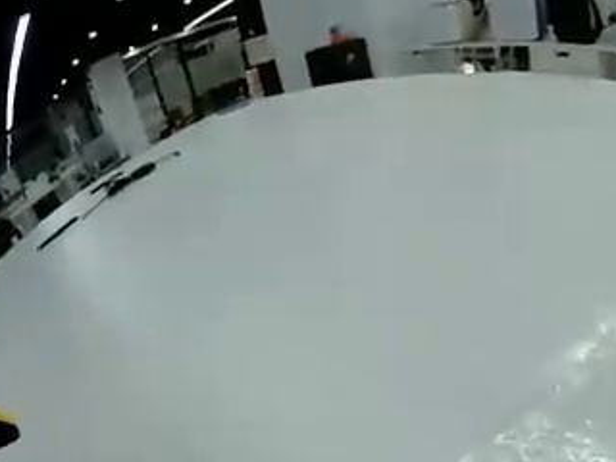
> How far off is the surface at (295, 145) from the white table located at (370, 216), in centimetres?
35.1 cm
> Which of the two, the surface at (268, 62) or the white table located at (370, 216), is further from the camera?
The surface at (268, 62)
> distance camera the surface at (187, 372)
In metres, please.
0.236 m
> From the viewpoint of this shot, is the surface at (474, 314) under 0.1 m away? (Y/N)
N
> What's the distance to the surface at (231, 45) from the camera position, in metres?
5.198 m
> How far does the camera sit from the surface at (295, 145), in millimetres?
657 mm
